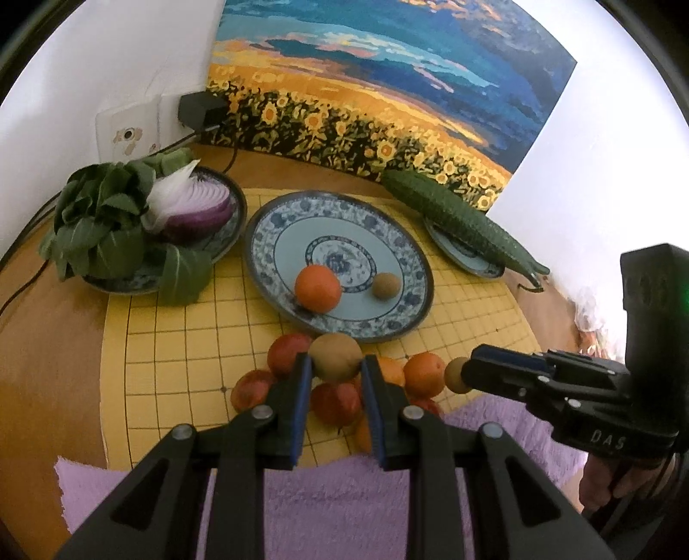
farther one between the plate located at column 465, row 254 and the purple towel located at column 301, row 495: The plate.
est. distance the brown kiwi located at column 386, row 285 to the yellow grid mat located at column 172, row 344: 17.3 centimetres.
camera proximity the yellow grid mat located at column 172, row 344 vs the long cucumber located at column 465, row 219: The yellow grid mat.
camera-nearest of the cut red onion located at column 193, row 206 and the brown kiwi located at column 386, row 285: The cut red onion.
